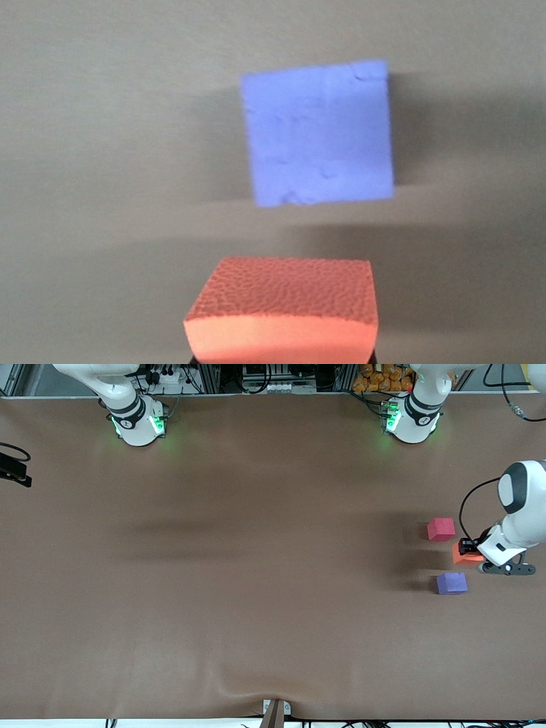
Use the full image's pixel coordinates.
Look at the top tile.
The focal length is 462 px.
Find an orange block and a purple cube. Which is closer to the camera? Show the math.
Orange block: pixel (282, 310), depth: about 14.4 cm
Purple cube: pixel (317, 135), depth: about 19.5 cm
Depths: 14.4 < 19.5
Answer: orange block
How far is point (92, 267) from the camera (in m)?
0.28
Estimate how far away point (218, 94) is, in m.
0.25
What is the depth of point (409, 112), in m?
0.25
